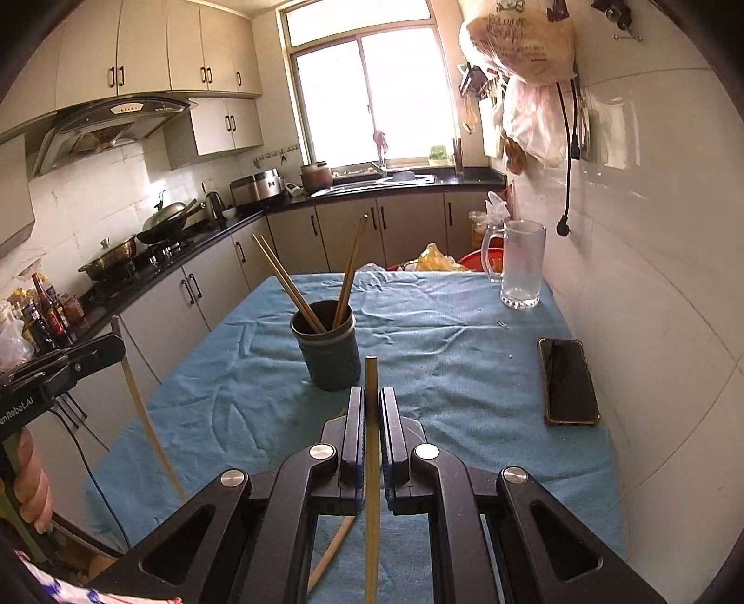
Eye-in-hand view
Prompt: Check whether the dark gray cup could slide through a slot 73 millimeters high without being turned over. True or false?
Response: False

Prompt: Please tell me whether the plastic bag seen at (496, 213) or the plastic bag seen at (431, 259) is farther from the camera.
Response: plastic bag seen at (496, 213)

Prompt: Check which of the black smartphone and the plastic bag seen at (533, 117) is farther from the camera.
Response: plastic bag

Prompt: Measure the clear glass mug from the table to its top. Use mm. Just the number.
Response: 145

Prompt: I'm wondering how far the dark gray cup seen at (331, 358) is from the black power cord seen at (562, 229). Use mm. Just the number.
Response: 636

